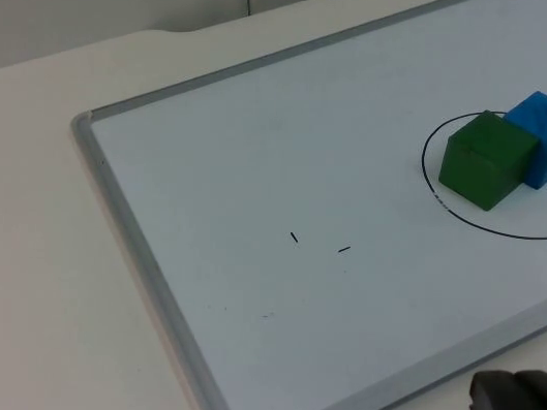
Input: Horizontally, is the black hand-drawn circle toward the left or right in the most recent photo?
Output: right
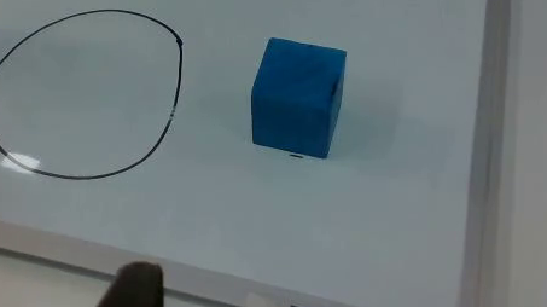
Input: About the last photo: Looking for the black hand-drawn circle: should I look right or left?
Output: left
